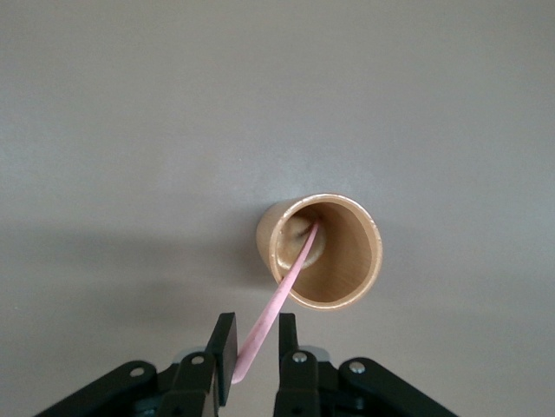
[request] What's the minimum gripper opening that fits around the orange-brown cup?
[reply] 8.1cm
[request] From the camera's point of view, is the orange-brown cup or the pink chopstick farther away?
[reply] the orange-brown cup
